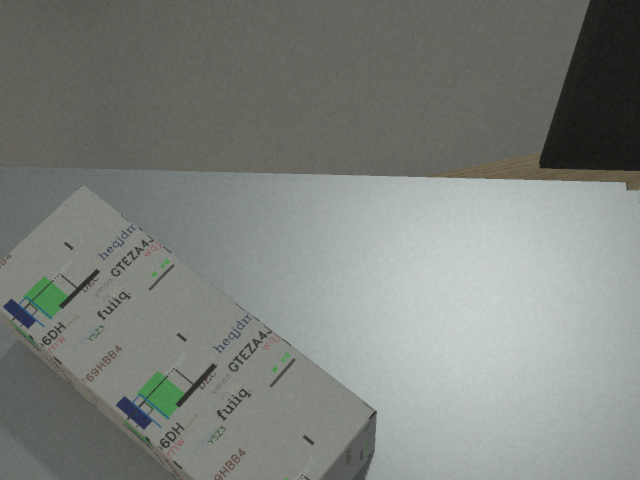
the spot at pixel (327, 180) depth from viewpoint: 595 mm
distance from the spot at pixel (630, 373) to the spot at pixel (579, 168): 381 mm
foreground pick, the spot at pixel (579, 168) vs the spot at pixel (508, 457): the spot at pixel (508, 457)
